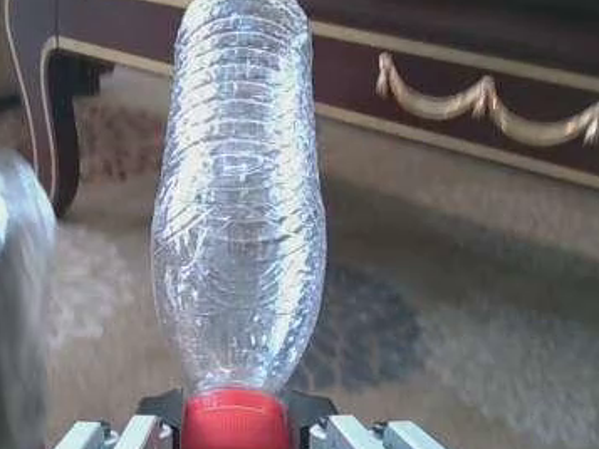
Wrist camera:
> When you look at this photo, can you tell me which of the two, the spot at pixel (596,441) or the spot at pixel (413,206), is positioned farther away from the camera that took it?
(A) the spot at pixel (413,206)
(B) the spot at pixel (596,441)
A
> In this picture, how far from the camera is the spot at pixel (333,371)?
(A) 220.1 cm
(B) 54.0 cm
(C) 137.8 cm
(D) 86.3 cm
D
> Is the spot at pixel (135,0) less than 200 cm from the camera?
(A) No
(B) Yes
B
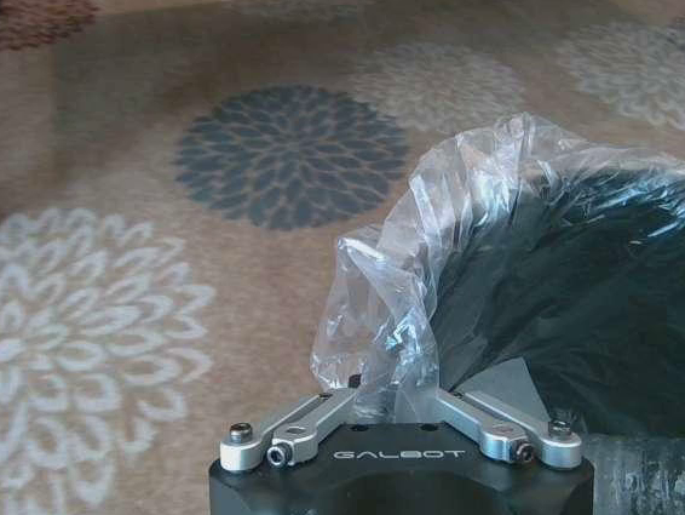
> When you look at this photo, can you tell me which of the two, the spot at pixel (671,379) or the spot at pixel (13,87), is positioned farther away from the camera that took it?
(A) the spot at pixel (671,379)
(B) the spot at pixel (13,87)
B
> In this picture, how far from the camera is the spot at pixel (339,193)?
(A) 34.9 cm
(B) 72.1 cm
B
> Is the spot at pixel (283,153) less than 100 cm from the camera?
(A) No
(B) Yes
B
